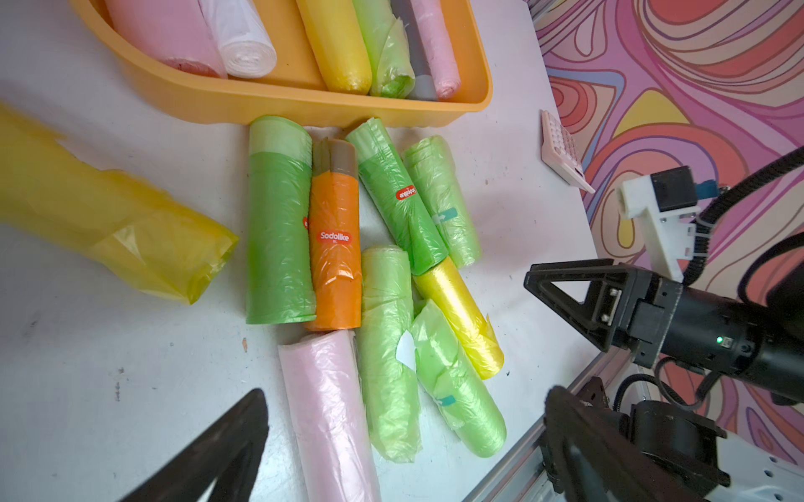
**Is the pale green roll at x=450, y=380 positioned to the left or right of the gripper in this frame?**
right

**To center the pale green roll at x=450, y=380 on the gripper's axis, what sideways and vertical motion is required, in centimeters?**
4.4cm to the right; 13.2cm down

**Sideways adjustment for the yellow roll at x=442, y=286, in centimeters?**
4.0cm to the right

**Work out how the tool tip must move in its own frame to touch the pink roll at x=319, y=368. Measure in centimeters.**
5.8cm to the left; 7.0cm down; 7.5cm forward

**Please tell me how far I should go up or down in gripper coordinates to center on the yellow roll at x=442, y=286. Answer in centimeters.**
7.3cm down

